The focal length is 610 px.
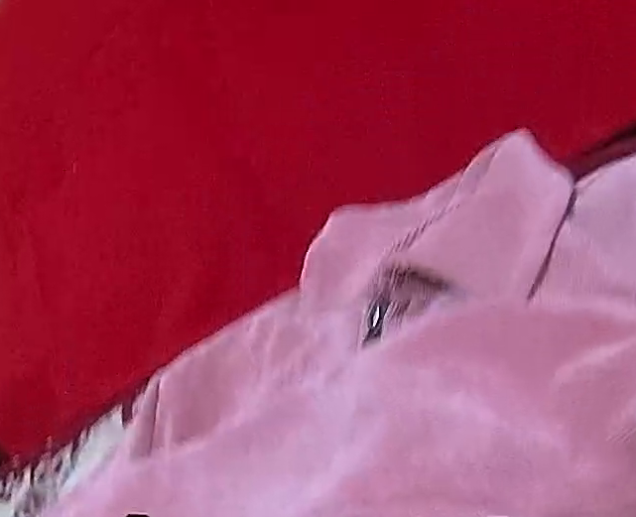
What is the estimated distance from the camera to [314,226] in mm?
460

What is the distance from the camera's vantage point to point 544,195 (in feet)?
0.815

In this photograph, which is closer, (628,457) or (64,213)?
(628,457)

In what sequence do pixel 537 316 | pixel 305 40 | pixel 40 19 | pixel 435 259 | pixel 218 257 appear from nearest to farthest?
pixel 537 316, pixel 435 259, pixel 305 40, pixel 218 257, pixel 40 19

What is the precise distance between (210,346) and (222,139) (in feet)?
0.657

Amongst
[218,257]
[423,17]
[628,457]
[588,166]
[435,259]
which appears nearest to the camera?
[628,457]

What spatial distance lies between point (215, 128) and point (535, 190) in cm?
32.2

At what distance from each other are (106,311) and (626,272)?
1.725 ft

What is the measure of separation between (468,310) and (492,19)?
0.828 ft

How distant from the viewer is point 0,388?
73.4 cm

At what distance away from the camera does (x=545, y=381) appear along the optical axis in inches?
6.39

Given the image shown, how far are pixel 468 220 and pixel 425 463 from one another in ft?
0.384

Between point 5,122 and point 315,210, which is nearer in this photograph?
point 315,210

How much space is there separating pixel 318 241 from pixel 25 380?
20.84 inches

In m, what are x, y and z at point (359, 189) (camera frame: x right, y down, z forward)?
(0.030, -0.050, 0.437)

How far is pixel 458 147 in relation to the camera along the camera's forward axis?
1.298 feet

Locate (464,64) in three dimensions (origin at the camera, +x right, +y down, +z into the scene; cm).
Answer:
(9.8, -13.3, 38.8)

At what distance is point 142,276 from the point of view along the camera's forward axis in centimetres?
56.6

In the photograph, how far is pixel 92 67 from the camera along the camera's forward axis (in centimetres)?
58.1

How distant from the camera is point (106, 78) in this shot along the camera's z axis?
573 mm

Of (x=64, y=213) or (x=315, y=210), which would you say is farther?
(x=64, y=213)

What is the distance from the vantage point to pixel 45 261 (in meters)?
0.658

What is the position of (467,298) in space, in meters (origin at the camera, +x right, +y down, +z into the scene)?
(0.055, 0.014, 0.217)
